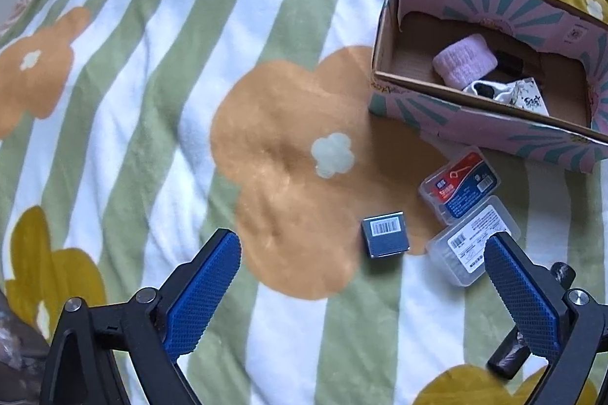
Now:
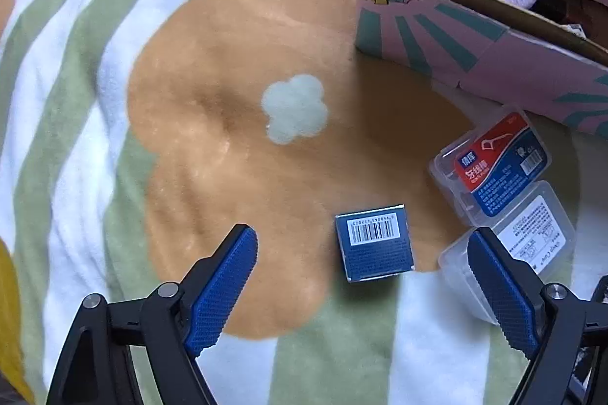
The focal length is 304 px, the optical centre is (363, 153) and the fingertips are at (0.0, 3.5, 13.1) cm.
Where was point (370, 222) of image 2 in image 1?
[383, 222]
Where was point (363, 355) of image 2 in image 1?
[381, 308]
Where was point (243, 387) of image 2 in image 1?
[303, 334]
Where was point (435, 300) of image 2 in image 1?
[425, 273]
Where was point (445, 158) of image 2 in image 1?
[427, 183]
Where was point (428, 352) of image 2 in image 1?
[423, 307]
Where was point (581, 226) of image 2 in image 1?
[531, 226]
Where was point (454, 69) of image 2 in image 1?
[435, 124]
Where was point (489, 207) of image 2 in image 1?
[455, 212]
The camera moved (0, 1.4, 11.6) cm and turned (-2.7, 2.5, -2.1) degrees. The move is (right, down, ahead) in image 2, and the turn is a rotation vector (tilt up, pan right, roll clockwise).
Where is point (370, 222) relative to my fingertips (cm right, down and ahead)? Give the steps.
Match in image 1: (383, 222)
Lens distortion: too large to triangulate
Depth ≈ 15.7 cm
Right of the camera = (x − centre x) × depth / focal length = (370 − 363) × 15.7 / 304 = 0.4 cm
Down from the camera = (y − centre y) × depth / focal length = (222 − 153) × 15.7 / 304 = 3.6 cm
From the fingertips = (right, down, depth) − fingertips = (0.4, 3.6, 15.7) − (0.0, 3.5, 13.1) = (0.4, 0.1, 2.6) cm
Between the fingers? no
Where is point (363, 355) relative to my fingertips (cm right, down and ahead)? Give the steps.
Match in image 1: (381, 308)
Lens distortion: too large to triangulate
Depth ≈ 15.3 cm
Right of the camera ≈ 0.0 cm
Down from the camera ≈ 12.2 cm
From the fingertips = (right, down, depth) − fingertips = (0.0, 12.2, 15.3) − (0.0, 3.5, 13.1) = (0.0, 8.7, 2.2) cm
Between the fingers? no
